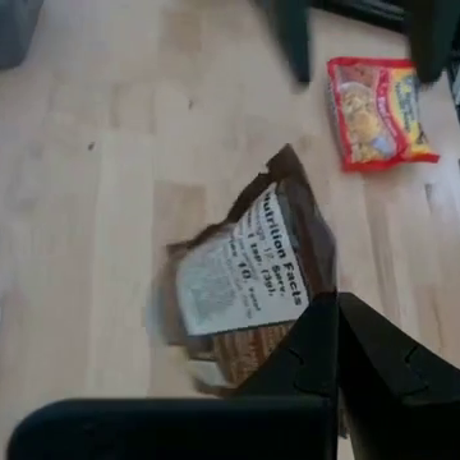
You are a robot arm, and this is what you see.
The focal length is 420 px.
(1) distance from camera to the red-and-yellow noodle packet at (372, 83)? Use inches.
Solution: 19.5 inches
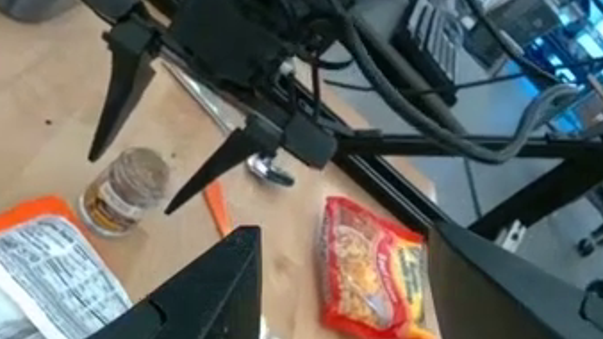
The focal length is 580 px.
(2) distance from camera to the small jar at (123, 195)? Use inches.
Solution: 13.9 inches
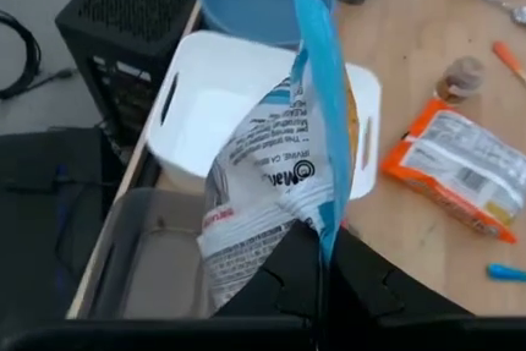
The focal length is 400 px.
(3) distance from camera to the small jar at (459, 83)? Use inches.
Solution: 17.6 inches
